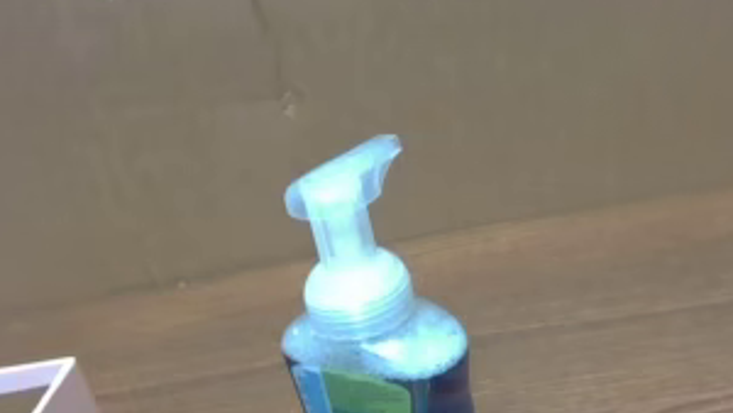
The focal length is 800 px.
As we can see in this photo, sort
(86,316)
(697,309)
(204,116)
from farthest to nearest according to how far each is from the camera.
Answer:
(86,316), (204,116), (697,309)

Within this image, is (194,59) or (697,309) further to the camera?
(194,59)

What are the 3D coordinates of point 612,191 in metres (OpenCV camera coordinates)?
(0.191, -0.011, 0.608)

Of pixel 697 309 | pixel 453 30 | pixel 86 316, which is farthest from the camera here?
pixel 86 316

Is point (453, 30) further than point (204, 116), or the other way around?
point (204, 116)

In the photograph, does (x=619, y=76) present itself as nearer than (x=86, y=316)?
Yes

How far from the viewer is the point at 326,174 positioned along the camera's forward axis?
0.981 feet

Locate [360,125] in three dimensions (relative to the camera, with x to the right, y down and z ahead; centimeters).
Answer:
(-0.4, -5.9, 60.2)

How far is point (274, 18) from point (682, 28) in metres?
0.288

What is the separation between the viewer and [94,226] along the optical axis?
0.647 m

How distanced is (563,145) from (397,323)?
1.106 feet

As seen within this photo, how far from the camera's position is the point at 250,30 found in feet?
1.901

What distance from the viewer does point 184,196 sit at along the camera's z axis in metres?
0.633

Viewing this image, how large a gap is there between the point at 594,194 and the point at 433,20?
18.2 centimetres

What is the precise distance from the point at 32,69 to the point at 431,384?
0.439 m

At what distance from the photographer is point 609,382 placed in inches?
16.24

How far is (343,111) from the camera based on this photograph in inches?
23.56

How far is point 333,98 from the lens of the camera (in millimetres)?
596

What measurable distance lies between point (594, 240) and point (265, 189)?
25.4 cm

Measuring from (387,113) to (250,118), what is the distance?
0.103 meters

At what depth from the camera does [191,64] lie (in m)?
0.593

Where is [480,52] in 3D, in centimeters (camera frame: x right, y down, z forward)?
(8.2, -10.9, 57.4)

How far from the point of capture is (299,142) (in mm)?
610
